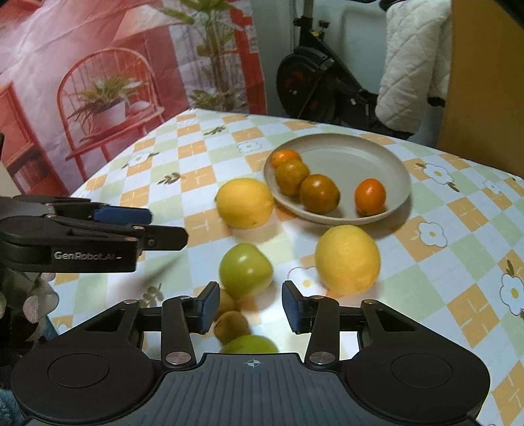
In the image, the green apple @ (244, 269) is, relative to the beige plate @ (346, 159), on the left.
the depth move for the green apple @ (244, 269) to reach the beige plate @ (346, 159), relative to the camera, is farther
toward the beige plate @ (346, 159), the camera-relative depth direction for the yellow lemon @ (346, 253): farther
